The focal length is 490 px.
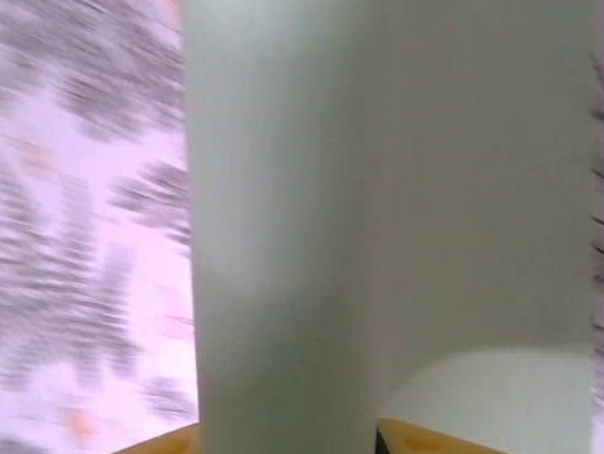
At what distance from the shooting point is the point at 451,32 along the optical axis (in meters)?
0.110

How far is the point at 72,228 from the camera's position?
0.165 metres

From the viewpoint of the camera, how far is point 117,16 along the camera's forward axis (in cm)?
14.3

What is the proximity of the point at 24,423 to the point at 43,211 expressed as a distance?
0.315ft

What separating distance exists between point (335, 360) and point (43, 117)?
0.471 ft

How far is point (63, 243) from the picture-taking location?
16.8 centimetres

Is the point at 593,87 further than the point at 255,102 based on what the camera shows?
Yes

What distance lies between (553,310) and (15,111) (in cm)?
17.4

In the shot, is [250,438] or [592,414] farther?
[592,414]

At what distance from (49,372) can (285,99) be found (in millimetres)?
176

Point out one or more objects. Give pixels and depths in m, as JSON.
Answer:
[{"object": "pale green paper", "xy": [286, 205], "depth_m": 0.057}, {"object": "floral tablecloth", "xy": [34, 205], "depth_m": 0.170}]

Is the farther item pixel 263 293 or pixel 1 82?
pixel 1 82

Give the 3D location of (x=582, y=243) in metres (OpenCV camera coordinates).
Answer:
(0.061, 0.004, 0.108)

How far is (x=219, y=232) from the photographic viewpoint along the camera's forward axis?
59 millimetres

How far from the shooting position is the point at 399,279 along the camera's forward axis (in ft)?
0.404

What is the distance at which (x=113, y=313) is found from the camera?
16.6 centimetres

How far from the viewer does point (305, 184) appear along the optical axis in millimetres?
57

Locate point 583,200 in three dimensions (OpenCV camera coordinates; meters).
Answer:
(0.061, -0.006, 0.107)
